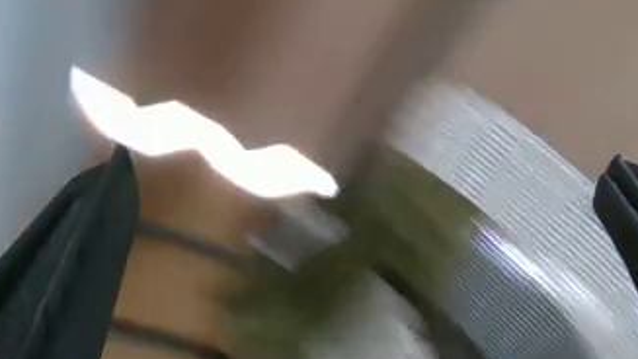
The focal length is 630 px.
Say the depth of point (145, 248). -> 84cm from the camera.
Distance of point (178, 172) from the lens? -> That's 91cm.
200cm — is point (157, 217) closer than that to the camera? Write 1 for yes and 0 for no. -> 1
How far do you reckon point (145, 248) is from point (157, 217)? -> It comes to 5cm.
